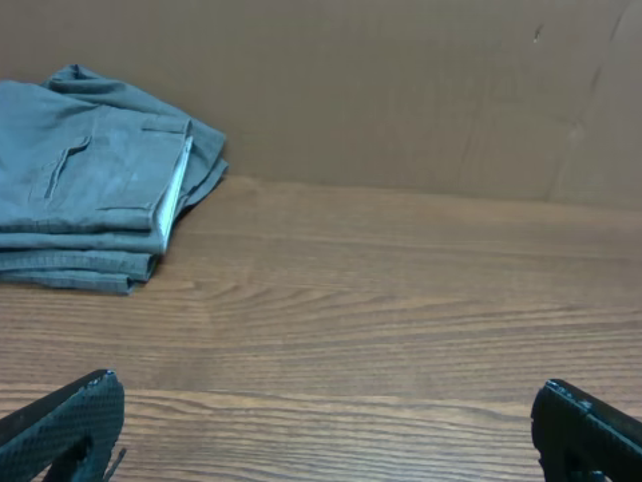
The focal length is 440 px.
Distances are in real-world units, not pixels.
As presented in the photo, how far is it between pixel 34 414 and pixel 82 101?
527mm

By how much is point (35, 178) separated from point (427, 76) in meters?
0.45

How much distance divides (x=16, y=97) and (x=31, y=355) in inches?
13.09

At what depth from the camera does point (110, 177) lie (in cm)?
42.1

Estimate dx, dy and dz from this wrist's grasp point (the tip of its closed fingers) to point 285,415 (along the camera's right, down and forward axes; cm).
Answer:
(-2.5, 8.0, 18.8)

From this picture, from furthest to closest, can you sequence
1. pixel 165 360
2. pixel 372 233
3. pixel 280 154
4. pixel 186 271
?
1. pixel 280 154
2. pixel 372 233
3. pixel 186 271
4. pixel 165 360

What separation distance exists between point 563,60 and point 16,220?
0.62 meters

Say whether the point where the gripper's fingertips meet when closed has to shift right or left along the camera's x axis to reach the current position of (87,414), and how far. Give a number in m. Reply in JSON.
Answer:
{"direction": "left", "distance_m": 0.046}

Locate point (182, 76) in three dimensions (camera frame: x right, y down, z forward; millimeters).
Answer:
(-171, -202, 539)

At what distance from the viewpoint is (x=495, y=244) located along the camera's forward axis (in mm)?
511

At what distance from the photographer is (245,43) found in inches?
20.46

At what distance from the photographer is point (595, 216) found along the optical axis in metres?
0.61

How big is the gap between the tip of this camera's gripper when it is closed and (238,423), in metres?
0.20

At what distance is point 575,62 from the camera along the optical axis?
1.758 feet

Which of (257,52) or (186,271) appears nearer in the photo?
(186,271)

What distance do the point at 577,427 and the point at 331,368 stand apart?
25.5cm

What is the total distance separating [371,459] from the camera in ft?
0.86

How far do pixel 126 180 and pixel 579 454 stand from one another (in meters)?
0.43

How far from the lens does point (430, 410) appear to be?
298 mm

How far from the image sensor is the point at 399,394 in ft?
1.01

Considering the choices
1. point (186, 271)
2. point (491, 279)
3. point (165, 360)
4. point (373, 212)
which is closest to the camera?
point (165, 360)

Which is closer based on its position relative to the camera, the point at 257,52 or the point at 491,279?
the point at 491,279

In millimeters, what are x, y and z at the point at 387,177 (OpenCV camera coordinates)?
(94, -90, 615)

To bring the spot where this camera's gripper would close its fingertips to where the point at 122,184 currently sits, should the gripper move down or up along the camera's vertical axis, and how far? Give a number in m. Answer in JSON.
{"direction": "up", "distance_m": 0.088}

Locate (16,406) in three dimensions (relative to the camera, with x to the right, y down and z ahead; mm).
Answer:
(-189, 103, 272)

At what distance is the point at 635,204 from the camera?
2.116 feet

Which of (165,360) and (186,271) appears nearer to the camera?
(165,360)
